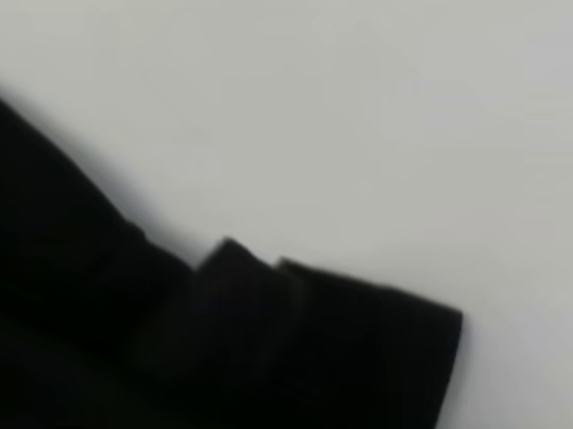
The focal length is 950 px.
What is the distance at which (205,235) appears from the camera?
0.692 ft

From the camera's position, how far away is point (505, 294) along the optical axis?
22.7 centimetres

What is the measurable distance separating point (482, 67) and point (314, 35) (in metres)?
0.042

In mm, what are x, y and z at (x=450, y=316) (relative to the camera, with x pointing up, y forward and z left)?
(-24, 224, -38)

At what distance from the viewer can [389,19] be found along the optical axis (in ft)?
0.748

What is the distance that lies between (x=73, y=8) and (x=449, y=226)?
9.8 cm

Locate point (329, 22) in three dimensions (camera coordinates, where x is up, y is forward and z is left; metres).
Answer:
(0.044, 0.223, -0.010)

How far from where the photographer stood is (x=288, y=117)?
0.717 ft

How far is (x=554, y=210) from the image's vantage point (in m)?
0.233

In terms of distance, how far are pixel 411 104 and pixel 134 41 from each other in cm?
6.6

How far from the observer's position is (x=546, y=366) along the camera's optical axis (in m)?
0.228

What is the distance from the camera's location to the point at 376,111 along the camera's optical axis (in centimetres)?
22.5

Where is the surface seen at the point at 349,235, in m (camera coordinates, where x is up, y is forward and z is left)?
(-0.005, 0.219, -0.014)

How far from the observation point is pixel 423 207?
0.736 feet

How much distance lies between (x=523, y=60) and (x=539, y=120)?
1.5 cm

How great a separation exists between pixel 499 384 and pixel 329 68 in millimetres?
83

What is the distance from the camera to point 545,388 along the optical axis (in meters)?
0.227

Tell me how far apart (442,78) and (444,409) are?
78 millimetres
